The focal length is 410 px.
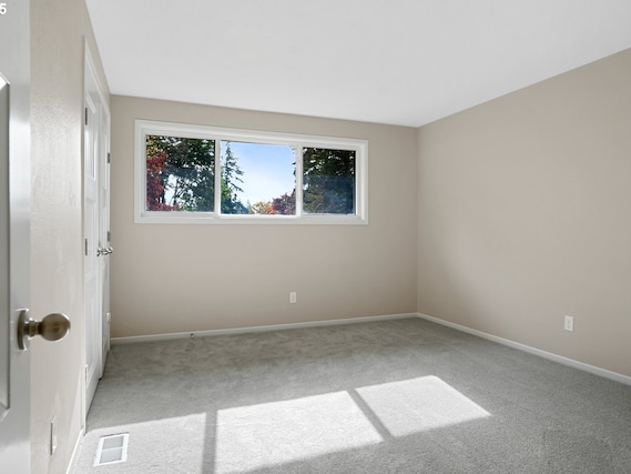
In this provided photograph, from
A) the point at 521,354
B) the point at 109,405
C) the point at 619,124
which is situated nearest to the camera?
the point at 109,405

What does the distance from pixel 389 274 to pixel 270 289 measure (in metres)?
1.55

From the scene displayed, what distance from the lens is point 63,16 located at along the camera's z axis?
1.72 metres

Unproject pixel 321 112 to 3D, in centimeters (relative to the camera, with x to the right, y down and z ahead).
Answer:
(6, -137, 449)

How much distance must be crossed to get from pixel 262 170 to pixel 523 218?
271cm

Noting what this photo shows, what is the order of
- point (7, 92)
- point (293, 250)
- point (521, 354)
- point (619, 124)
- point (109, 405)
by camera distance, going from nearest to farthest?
1. point (7, 92)
2. point (109, 405)
3. point (619, 124)
4. point (521, 354)
5. point (293, 250)

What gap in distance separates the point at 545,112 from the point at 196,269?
3572mm

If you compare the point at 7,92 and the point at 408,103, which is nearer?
the point at 7,92

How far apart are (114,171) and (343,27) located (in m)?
2.53

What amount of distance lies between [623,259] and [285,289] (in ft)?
10.0

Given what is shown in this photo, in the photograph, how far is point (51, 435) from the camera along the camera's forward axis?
1500 mm

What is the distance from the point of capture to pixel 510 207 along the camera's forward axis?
390 centimetres

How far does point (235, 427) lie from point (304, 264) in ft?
8.22

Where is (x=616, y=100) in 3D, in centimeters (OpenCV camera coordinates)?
(222, -101, 302)

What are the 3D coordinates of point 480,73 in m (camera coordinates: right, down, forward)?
(1.38, -1.36, 3.40)

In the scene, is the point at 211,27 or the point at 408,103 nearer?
the point at 211,27

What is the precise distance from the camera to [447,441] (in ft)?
7.02

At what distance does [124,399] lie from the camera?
264cm

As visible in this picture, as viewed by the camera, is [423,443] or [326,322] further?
[326,322]

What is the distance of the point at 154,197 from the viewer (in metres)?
4.09

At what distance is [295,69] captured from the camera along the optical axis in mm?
3272

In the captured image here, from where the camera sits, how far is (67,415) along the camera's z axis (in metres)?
1.80

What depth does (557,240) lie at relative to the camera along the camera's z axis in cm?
346
